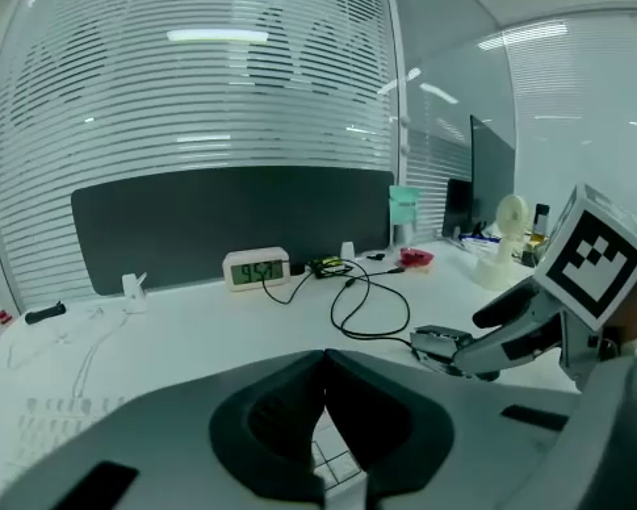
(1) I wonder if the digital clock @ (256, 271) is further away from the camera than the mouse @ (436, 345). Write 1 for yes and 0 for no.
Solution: 1
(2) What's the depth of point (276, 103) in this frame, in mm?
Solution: about 421 millimetres
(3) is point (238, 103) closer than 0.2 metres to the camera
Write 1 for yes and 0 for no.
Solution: 0
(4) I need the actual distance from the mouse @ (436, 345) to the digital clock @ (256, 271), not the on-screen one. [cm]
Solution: about 35.0 centimetres
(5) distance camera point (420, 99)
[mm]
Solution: about 573 millimetres
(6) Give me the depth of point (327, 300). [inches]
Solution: about 15.1 inches
